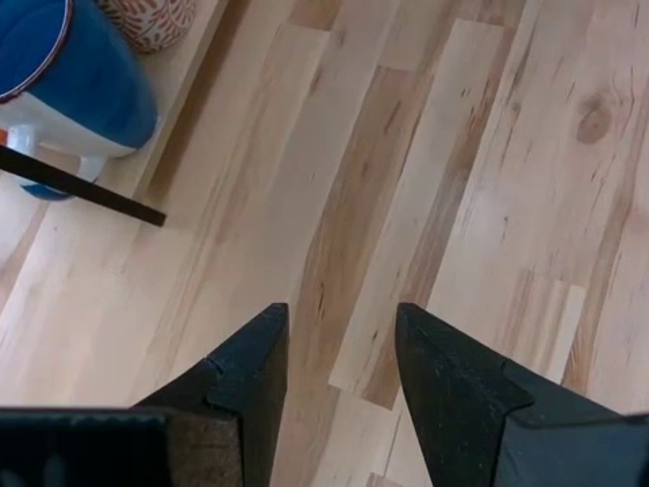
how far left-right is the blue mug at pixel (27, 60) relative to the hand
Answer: Close to 6.8 inches to the left.
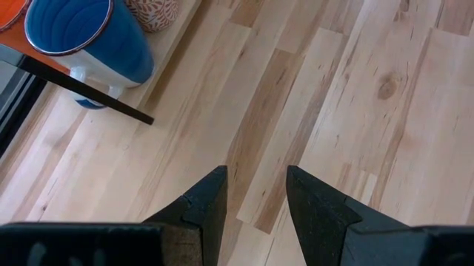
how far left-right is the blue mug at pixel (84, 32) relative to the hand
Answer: Close to 6.8 inches to the left.
